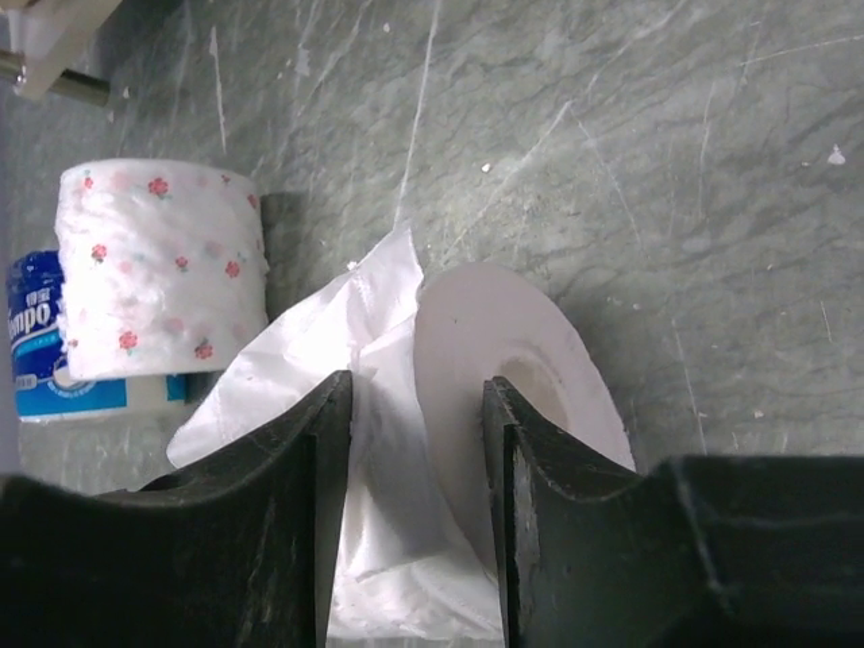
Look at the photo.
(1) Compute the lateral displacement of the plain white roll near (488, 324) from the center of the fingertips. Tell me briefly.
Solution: Best guess: 1.6 centimeters right.
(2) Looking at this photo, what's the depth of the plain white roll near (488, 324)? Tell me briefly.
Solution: It's 15.6 centimeters away.
